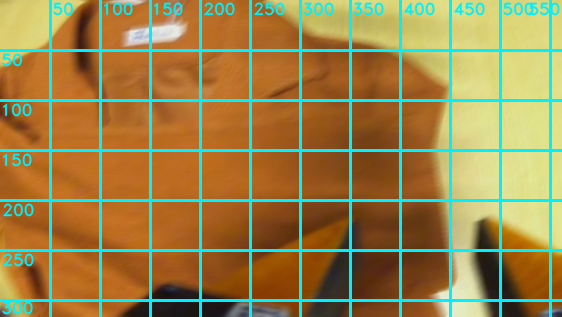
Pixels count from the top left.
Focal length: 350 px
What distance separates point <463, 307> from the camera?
Approx. 22.6 cm.
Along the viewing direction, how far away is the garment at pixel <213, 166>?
Approx. 26.6 cm.
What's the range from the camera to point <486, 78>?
Approx. 26.0 cm.
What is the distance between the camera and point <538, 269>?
Approx. 8.8 cm.
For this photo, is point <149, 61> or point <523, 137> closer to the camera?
Point <523, 137>.
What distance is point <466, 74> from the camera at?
Approx. 26.3 cm.
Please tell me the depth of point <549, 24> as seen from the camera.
Approx. 25.6 cm.
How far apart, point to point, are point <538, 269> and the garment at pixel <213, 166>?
Approx. 22.5 cm.
